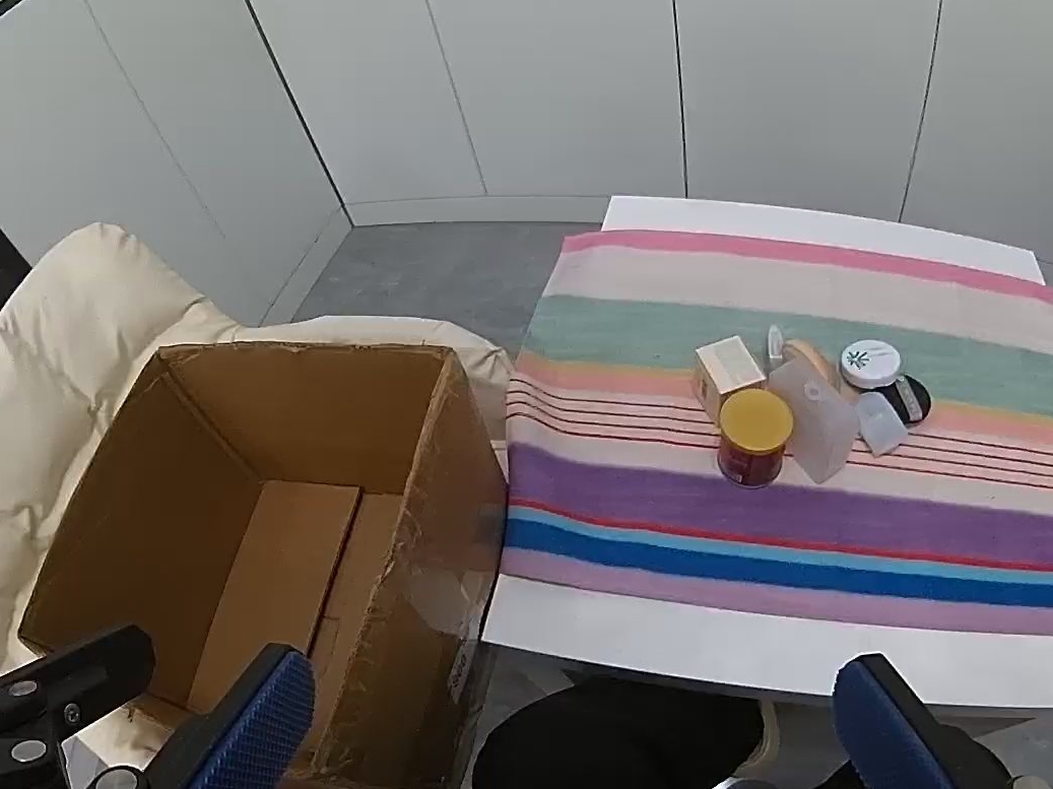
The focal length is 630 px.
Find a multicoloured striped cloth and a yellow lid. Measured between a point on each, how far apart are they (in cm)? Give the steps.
Multicoloured striped cloth: pixel (986, 524), depth ≈ 44.5 cm
Yellow lid: pixel (755, 418), depth ≈ 45.8 cm
Offset in the image plane ≈ 22.8 cm
Depth offset = 45.8 - 44.5 = 1.3 cm
Distance = sqrt(offset in the image plane^2 + depth offset^2) = sqrt(22.8^2 + 1.3^2) = 22.8 cm
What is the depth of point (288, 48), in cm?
105.8
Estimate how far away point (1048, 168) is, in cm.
85.2
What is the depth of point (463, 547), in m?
0.43
